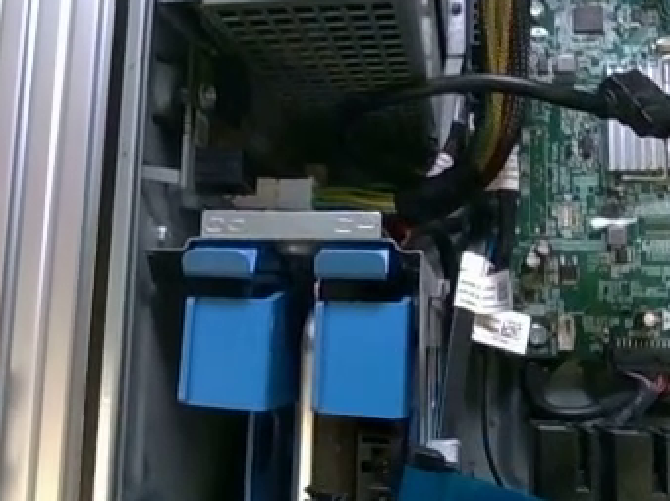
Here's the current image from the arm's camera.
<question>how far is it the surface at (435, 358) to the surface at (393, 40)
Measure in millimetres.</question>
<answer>about 91 mm</answer>
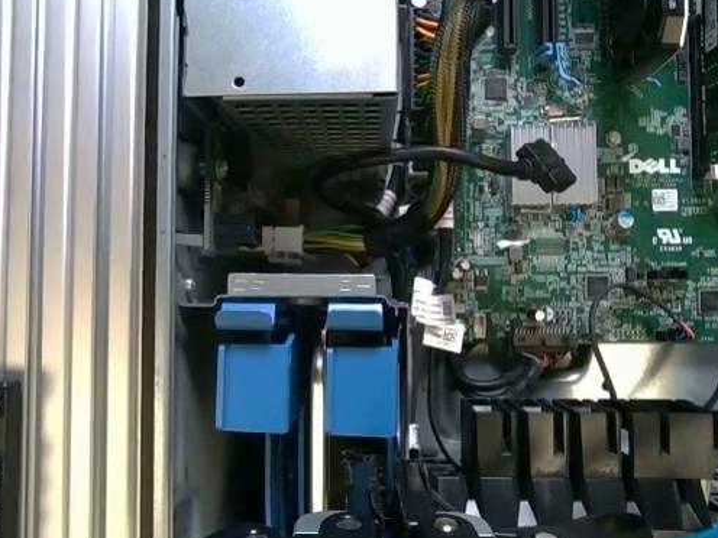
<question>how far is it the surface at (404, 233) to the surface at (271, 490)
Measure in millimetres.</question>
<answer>about 114 mm</answer>
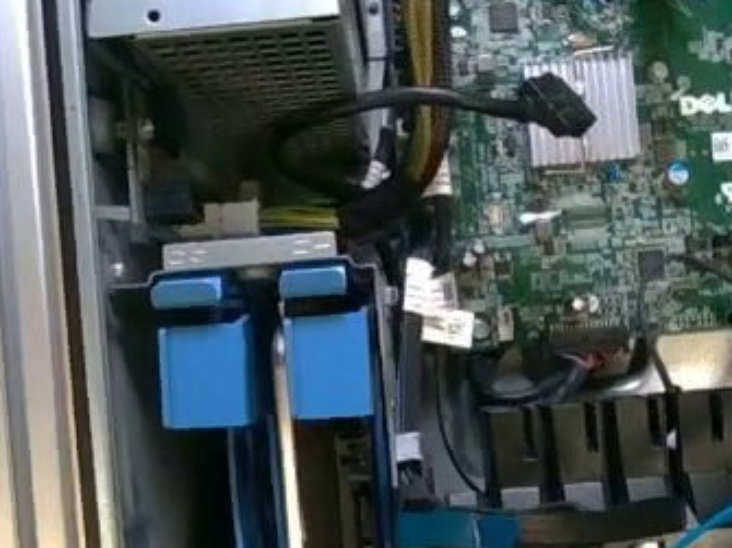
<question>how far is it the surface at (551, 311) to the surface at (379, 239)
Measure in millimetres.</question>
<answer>about 80 mm</answer>
